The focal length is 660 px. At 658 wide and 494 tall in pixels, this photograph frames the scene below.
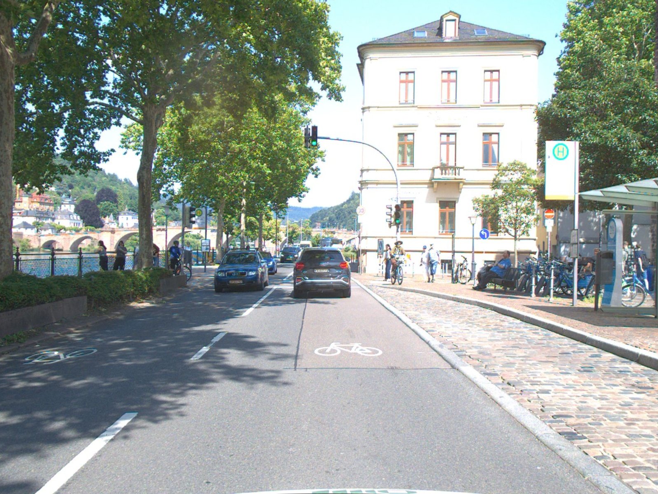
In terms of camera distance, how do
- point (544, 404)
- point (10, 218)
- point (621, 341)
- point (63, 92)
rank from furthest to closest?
point (63, 92)
point (10, 218)
point (621, 341)
point (544, 404)

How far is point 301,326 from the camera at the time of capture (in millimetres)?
12805

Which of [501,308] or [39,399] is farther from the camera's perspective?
[501,308]

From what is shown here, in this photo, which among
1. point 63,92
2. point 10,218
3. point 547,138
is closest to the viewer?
point 10,218

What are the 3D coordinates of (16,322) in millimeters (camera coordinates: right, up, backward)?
(-5665, -1308, -12037)

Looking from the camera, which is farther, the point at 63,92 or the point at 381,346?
the point at 63,92

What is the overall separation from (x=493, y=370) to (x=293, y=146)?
131 feet

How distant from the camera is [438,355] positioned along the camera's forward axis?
939cm

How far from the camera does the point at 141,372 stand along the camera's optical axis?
833cm

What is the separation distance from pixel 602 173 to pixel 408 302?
19.8 ft

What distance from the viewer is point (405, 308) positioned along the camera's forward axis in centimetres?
1597

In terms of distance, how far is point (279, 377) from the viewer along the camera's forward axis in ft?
25.8

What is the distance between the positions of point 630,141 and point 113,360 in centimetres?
1299

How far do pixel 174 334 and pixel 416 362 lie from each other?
5041mm

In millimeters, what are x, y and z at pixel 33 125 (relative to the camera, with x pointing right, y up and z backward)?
(-10904, 4264, -24531)

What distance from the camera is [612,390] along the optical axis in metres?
6.96

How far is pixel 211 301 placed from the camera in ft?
65.4

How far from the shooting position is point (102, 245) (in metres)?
28.6

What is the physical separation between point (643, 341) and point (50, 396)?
25.5 ft

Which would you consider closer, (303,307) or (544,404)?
(544,404)

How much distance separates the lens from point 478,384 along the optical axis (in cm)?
745

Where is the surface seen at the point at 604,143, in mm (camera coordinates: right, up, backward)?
(6904, 2483, -16625)

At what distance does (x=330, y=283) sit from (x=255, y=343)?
8994 millimetres
